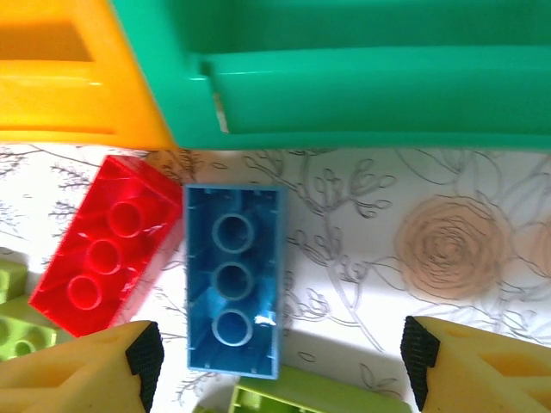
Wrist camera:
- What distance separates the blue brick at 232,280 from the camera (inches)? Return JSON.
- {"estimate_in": 4.6}
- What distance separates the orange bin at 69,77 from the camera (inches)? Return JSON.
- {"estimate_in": 3.3}
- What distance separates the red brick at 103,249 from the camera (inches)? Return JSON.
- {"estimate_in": 4.8}
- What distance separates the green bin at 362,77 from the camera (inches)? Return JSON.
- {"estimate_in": 3.1}
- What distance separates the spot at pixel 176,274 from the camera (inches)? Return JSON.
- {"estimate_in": 5.4}
